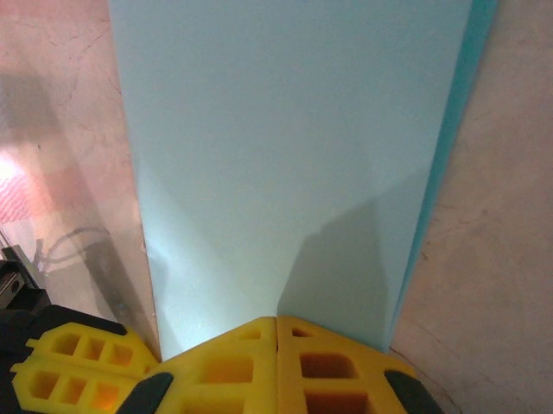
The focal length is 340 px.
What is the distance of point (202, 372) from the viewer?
0.221ft

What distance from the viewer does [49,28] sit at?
0.155 meters

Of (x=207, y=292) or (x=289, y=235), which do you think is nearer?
(x=289, y=235)

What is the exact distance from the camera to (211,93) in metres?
0.089

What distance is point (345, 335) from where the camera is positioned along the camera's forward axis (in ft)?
0.256

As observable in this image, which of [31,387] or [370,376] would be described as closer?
[370,376]

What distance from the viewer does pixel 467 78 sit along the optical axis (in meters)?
0.049

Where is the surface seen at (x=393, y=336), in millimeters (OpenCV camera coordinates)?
(25, 26, 69)

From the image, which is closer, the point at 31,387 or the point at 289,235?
the point at 289,235

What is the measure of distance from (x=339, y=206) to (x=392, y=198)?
0.012 m

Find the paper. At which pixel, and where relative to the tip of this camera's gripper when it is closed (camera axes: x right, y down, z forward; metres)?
[285, 155], offset (0.001, -0.047, -0.016)

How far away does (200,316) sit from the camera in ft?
0.407

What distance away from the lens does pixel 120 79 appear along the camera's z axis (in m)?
0.121

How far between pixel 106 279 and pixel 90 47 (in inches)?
4.78

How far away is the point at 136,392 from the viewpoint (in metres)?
0.059

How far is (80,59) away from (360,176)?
13.5cm

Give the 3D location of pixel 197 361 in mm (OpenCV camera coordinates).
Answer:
(-15, 31, 68)

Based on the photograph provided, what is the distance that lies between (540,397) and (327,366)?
3.6 centimetres
